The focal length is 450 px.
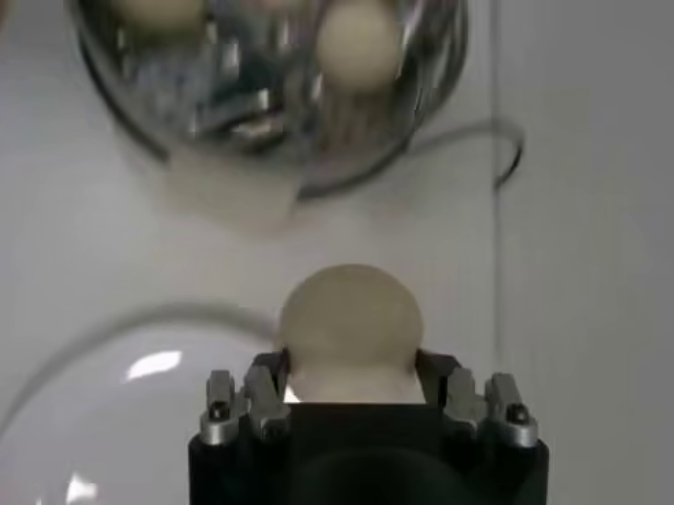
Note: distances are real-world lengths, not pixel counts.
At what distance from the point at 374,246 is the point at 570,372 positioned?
29.6 cm

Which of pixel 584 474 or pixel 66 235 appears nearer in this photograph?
pixel 66 235

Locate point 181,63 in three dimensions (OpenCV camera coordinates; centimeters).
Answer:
(-12.4, -15.1, 35.7)

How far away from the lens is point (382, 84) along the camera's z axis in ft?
1.21

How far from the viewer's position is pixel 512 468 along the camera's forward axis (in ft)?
0.45

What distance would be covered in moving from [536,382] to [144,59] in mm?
536

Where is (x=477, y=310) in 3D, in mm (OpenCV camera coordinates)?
(170, 71, 547)

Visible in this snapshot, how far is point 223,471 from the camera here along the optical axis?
0.13 metres

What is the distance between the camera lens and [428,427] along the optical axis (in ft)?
0.50

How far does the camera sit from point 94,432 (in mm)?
397

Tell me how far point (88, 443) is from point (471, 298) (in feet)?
1.41

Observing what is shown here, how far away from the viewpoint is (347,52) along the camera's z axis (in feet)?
1.17

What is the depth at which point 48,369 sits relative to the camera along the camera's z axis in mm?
405

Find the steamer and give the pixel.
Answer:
(275, 102)

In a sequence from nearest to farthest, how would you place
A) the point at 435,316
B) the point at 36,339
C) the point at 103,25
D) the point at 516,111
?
the point at 103,25 < the point at 36,339 < the point at 435,316 < the point at 516,111

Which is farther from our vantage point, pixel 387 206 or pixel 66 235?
pixel 387 206

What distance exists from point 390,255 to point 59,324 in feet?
1.15

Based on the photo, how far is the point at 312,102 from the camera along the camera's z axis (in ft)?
1.23
